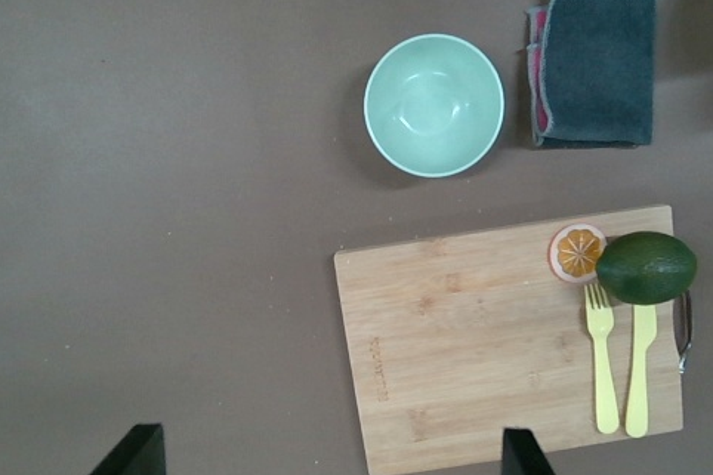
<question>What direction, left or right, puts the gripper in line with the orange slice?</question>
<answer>right</answer>
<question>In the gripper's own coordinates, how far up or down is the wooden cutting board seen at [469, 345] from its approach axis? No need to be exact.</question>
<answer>97 millimetres down</answer>
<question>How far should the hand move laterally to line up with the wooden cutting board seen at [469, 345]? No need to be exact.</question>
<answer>106 millimetres to the right</answer>
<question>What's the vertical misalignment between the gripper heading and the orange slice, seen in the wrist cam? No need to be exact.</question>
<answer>4 millimetres up</answer>
